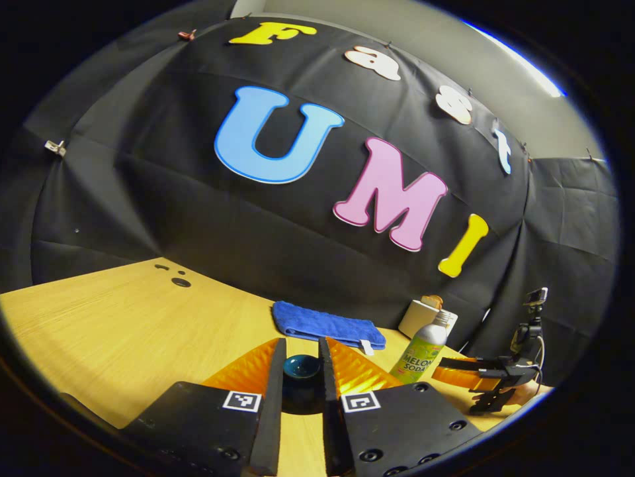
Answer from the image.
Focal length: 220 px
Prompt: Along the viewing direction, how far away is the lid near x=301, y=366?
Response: The lid near x=301, y=366 has a depth from the camera of 4.1 inches.

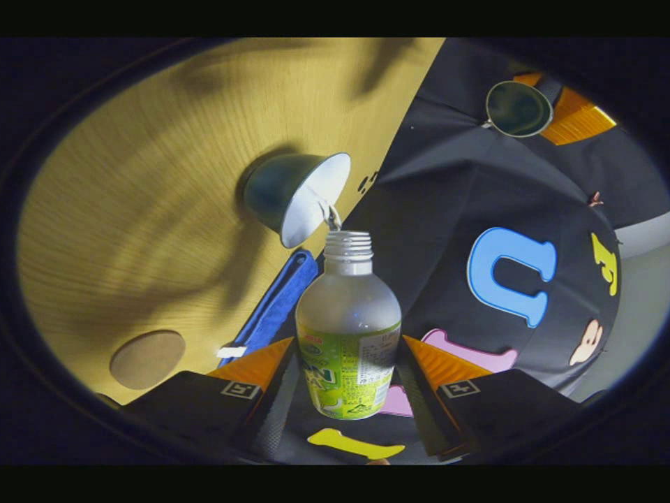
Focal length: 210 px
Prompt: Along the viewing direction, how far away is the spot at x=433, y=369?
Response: The spot at x=433, y=369 has a depth from the camera of 3.3 inches.

